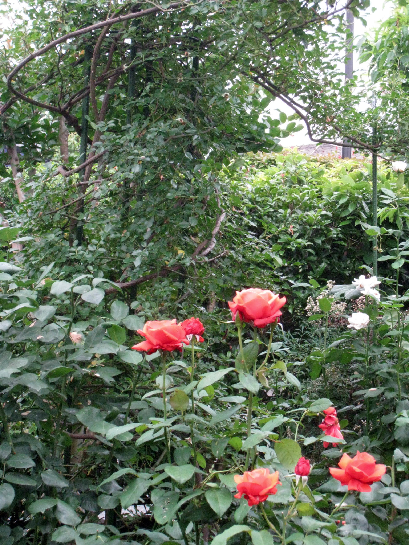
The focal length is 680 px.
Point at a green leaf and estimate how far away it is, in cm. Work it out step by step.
Pixel: (117, 476)
Endpoints: (96, 486), (134, 469)
Size in the image = sqrt((134 - 96)^2 + (486 - 469)^2) = 42 px
Physical size ≈ 7.1 cm
Distance = focal length * physical size / size in the image = 680 * 7.1 / 42 = 115.0 cm
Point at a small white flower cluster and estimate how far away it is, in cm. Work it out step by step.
Pixel: (334, 305)
Endpoints: (307, 303), (345, 304)
Size in the image = sqrt((345 - 307)^2 + (304 - 303)^2) = 38 px
Physical size ≈ 12.0 cm
Distance = focal length * physical size / size in the image = 680 * 12.0 / 38 = 214.7 cm
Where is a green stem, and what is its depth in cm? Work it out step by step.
Pixel: (165, 405)
Endpoints: (163, 351), (169, 462)
Size in the image = sqrt((169 - 163)^2 + (462 - 351)^2) = 111 px
Physical size ≈ 19.3 cm
Distance = focal length * physical size / size in the image = 680 * 19.3 / 111 = 118.2 cm
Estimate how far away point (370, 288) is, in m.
1.746
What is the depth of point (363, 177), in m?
2.941
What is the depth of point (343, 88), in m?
2.071
